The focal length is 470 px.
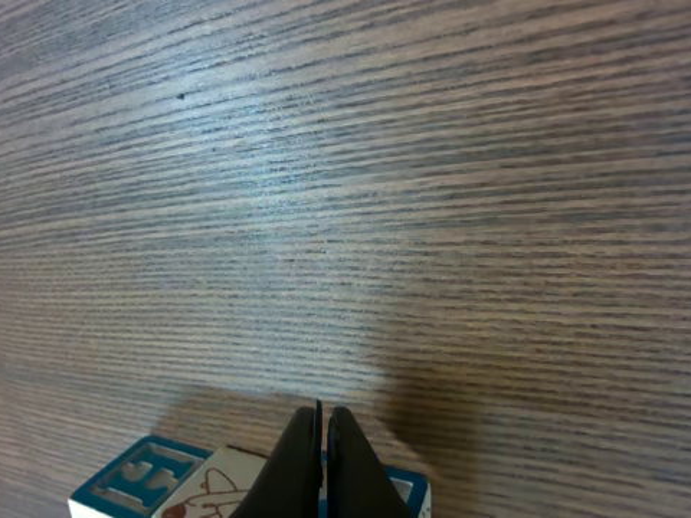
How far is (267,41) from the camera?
97mm

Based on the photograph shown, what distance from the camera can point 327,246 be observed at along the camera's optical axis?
10.4 cm

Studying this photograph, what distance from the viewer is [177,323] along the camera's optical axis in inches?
5.04

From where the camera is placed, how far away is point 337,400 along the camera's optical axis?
0.113 metres

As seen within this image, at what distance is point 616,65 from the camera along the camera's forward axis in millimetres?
75

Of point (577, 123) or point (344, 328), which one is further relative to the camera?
point (344, 328)

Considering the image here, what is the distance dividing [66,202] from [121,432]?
0.077 meters

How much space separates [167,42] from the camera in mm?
106

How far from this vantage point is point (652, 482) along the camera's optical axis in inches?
3.54

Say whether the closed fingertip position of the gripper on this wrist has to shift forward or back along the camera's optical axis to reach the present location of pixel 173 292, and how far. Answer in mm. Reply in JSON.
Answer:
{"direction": "forward", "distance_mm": 31}

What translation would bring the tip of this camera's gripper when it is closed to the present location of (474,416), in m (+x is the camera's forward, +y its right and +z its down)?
(0.006, 0.032, -0.001)

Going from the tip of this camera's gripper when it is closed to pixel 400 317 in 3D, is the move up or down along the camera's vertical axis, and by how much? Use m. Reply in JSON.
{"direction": "up", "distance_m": 0.022}

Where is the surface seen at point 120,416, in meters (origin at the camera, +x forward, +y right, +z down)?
(0.149, -0.074, 0.052)

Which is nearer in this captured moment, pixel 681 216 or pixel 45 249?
pixel 681 216

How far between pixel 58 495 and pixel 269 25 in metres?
0.192

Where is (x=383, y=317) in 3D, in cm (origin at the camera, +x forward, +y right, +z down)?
(10.3, 0.8, 1.3)

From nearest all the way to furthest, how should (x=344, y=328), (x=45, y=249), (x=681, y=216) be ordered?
(x=681, y=216) < (x=344, y=328) < (x=45, y=249)

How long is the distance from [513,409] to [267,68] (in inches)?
3.46

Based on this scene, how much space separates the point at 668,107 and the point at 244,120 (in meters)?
0.079

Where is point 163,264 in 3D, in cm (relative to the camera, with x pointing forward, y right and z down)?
(12.4, -5.0, 0.1)

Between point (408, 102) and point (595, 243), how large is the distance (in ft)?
0.138

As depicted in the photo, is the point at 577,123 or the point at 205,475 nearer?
the point at 577,123

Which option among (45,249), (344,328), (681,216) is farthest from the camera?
(45,249)

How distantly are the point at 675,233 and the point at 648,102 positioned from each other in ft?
0.071

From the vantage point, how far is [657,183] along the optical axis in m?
0.078

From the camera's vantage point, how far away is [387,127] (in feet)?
0.301

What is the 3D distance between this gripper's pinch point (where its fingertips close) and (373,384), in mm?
18
